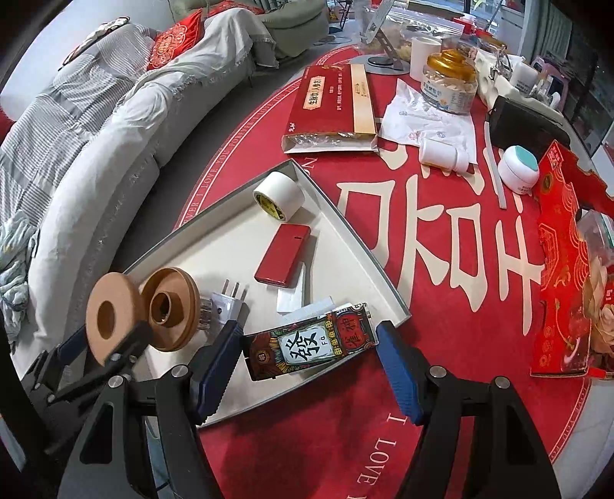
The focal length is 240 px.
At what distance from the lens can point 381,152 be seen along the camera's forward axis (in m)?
0.279

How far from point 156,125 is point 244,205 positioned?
789 millimetres

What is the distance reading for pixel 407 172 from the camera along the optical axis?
0.856ft

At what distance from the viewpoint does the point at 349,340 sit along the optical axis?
0.109 meters

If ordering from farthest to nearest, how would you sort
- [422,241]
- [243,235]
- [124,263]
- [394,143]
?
[124,263] > [394,143] > [243,235] > [422,241]

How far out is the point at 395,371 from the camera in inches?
3.33

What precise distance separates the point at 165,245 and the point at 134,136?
28.43 inches

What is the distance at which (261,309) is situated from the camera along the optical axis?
0.224m

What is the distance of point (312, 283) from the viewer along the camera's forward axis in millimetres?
227

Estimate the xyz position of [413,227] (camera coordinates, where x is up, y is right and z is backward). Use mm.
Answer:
(38, 111, -234)

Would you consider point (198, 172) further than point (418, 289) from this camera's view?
Yes

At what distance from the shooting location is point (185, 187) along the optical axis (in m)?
0.921

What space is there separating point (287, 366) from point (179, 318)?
0.133 metres

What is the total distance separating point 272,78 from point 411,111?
4.704 ft

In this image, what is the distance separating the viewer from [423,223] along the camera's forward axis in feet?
0.765

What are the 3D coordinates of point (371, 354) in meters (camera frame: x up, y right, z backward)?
(-0.082, 0.056, -0.196)

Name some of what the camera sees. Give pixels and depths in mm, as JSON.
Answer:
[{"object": "shallow white tray", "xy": [345, 234], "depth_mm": 224}, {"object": "printed card box", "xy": [311, 344], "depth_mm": 108}, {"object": "red tablecloth", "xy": [441, 269], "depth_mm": 212}]

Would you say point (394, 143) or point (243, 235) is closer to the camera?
point (243, 235)
